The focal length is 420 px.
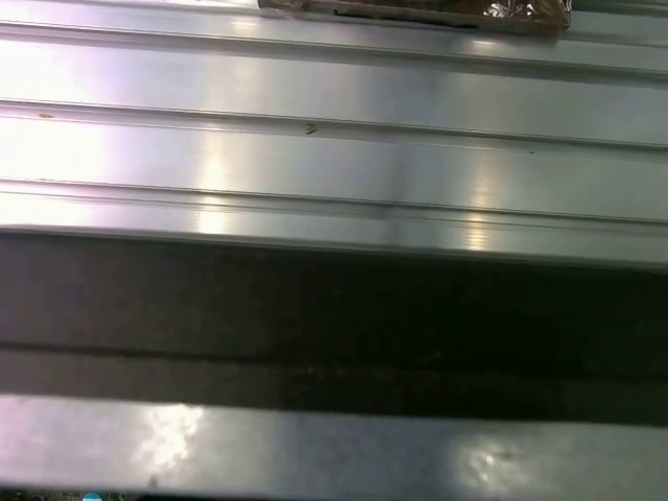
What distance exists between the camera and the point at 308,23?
21.2 centimetres

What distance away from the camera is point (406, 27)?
0.700ft

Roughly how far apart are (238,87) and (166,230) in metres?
0.081

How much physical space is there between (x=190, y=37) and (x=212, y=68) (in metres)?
0.020

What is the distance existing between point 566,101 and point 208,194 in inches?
7.44

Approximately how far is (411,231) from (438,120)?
2.38 inches

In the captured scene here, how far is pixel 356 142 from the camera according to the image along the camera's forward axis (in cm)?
21.0

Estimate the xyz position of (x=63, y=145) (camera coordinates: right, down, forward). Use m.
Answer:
(-0.133, -0.054, 0.204)

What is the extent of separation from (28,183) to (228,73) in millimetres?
112

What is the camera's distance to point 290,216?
20.1 centimetres

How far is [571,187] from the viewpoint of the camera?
0.208 metres

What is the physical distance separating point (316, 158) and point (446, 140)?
0.219 ft

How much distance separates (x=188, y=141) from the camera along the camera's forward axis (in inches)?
8.16

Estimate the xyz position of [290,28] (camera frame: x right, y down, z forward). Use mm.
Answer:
(-21, -116, 212)

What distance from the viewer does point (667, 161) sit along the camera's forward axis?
0.211m

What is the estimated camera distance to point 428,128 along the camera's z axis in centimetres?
21.0

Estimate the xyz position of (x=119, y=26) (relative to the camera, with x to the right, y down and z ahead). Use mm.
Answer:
(-108, -116, 208)

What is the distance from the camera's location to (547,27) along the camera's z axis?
20.6cm
